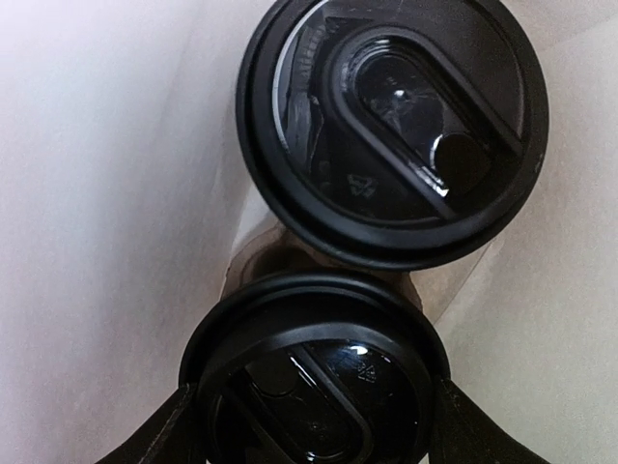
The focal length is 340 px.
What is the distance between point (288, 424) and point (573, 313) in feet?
0.713

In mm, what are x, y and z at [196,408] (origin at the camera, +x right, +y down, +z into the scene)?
(-30, 47, 80)

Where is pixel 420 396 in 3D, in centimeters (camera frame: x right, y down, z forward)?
(3.0, 4.4, 8.1)

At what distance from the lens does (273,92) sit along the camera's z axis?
82mm

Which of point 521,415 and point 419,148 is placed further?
point 521,415

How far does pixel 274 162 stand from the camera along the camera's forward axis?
85 millimetres

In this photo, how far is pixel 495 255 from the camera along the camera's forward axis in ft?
0.635

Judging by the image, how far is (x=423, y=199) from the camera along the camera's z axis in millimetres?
84

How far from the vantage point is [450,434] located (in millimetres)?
66

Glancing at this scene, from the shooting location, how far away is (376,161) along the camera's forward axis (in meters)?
0.083

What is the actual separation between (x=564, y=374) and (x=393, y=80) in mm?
252

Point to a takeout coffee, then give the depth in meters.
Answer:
[319, 377], 0.081 meters

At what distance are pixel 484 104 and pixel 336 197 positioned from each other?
46mm

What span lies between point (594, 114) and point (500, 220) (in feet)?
0.592

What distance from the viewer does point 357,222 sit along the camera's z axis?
0.282 feet

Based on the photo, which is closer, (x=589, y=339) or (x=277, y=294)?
(x=277, y=294)

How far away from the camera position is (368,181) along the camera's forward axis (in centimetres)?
8.5
